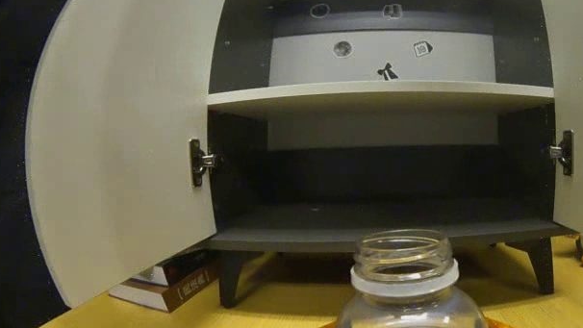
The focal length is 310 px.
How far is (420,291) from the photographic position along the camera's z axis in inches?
3.40

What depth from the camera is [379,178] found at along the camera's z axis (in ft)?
1.948

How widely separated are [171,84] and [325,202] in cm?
39.5

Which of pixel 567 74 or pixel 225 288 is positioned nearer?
pixel 567 74

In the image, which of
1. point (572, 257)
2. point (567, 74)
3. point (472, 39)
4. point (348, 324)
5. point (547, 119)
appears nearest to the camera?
point (348, 324)

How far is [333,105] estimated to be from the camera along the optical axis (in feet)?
1.450

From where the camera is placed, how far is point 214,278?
1.804ft

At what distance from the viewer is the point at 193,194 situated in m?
0.368

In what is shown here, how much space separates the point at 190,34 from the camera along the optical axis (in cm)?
33.7

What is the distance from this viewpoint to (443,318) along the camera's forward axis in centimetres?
8.3

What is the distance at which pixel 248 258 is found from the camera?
0.432 metres

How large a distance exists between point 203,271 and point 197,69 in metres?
0.377

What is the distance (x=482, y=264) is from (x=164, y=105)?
0.555 metres

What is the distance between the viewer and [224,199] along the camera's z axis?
0.453m

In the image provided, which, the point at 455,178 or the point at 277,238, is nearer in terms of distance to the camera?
the point at 277,238

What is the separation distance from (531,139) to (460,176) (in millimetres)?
206

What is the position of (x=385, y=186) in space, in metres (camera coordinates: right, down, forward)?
(0.184, 0.050, 0.593)

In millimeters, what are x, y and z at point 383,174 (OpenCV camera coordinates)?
(179, 23, 590)

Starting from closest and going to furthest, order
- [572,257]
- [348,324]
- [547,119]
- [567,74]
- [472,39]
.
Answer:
[348,324] < [567,74] < [547,119] < [572,257] < [472,39]

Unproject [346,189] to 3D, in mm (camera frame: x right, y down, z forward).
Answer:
(110, 59, 615)

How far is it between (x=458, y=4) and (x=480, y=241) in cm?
58.0

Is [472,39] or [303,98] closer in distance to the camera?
[303,98]

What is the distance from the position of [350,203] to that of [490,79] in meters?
0.413
